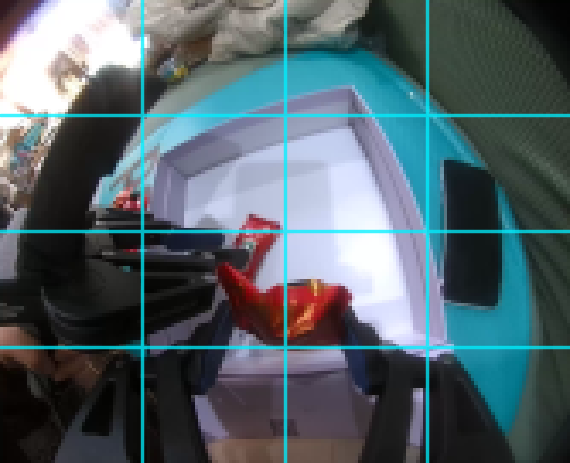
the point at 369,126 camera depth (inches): 6.1
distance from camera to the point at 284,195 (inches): 8.0
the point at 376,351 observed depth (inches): 2.8
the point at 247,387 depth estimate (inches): 4.5
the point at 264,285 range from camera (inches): 7.3
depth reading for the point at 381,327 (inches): 5.8
